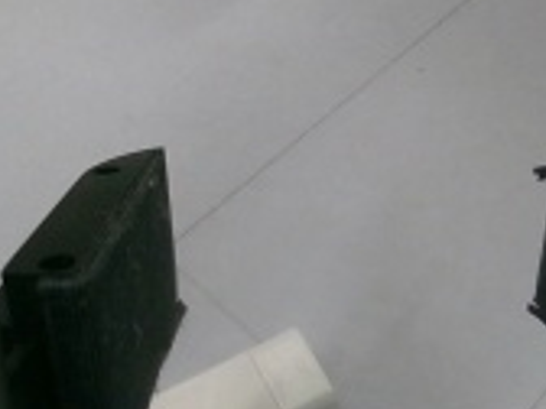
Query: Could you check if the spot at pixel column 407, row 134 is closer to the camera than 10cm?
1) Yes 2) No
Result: 2
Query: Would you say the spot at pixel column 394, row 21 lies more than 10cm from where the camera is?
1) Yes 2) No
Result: 1
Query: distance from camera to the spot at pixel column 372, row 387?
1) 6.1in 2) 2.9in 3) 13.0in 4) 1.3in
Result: 1
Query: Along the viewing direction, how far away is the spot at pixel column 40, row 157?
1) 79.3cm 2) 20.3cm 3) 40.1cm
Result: 2
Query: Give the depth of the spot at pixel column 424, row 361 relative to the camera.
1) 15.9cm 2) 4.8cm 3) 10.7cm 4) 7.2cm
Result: 1
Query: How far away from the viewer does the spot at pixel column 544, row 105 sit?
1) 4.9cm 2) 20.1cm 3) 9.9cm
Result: 2
